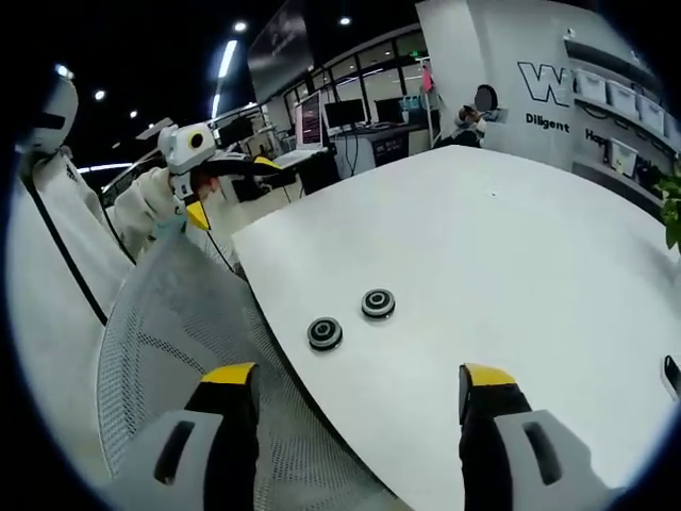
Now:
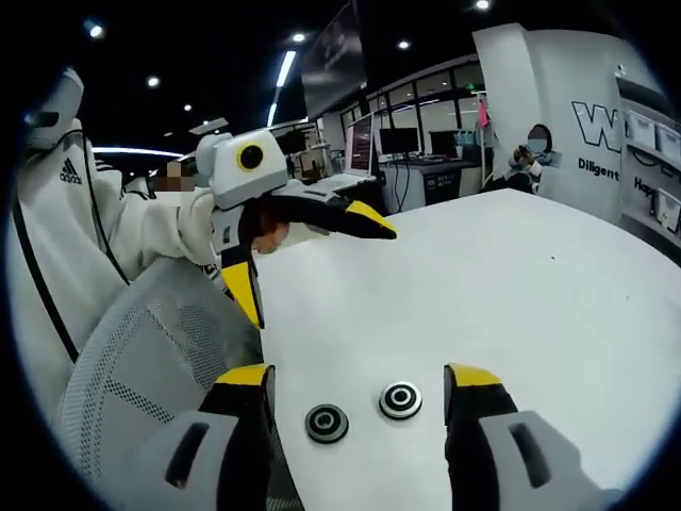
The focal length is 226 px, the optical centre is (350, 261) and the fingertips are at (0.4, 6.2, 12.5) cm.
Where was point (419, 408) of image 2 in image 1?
[394, 307]
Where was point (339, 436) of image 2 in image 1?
[336, 340]
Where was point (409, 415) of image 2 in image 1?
[386, 313]
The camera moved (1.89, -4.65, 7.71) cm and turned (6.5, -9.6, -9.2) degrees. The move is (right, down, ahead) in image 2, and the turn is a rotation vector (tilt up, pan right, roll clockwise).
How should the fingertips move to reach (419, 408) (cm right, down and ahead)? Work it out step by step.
Match in image 1: (394, 307)
Lens distortion: too large to triangulate
Depth by eye ≈ 18.2 cm
Right of the camera ≈ 6.8 cm
Down from the camera ≈ 14.6 cm
From the fingertips = (right, down, depth) - fingertips = (6.8, 14.6, 18.2) - (0.4, 6.2, 12.5) = (6.4, 8.4, 5.7) cm
Between the fingers? no
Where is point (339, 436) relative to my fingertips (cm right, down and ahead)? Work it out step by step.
Match in image 1: (336, 340)
Lens distortion: too large to triangulate
Depth by eye ≈ 16.6 cm
Right of the camera ≈ -1.0 cm
Down from the camera ≈ 16.5 cm
From the fingertips = (right, down, depth) - fingertips = (-1.0, 16.5, 16.6) - (0.4, 6.2, 12.5) = (-1.4, 10.3, 4.1) cm
Between the fingers? no
